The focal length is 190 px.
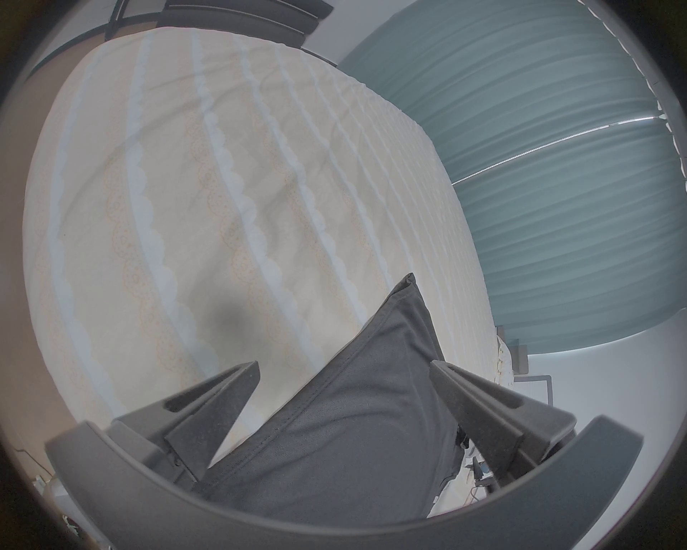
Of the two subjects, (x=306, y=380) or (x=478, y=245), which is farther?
(x=478, y=245)

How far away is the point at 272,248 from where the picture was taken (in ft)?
0.507

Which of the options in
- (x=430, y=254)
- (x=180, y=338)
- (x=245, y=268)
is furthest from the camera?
(x=430, y=254)

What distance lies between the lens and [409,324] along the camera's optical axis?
0.866 ft

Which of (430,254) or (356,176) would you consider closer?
(356,176)

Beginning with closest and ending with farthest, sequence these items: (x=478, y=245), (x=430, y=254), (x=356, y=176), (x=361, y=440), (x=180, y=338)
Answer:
(x=180, y=338) < (x=361, y=440) < (x=356, y=176) < (x=430, y=254) < (x=478, y=245)

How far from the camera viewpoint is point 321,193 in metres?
0.206

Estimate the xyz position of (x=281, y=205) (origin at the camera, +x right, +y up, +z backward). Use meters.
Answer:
(-0.058, 0.068, -0.168)

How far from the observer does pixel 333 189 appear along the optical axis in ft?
0.726

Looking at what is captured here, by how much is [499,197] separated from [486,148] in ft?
1.175

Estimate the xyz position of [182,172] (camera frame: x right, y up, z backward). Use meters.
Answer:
(-0.128, 0.083, -0.108)

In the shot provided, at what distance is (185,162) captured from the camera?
11.0cm

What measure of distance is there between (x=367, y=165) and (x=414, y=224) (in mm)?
154

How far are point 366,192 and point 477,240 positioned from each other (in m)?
1.414

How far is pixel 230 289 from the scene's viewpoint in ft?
0.415

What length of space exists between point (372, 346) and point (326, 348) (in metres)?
0.064

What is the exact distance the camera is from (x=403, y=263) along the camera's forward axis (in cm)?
29.7

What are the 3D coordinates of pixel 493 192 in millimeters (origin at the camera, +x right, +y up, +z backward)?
(1086, 591, -1029)

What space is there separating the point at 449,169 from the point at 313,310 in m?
1.518

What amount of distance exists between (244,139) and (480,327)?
0.991 metres

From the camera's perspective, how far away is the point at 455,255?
566 millimetres

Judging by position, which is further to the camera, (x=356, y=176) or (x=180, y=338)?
(x=356, y=176)

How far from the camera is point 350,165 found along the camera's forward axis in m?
0.261
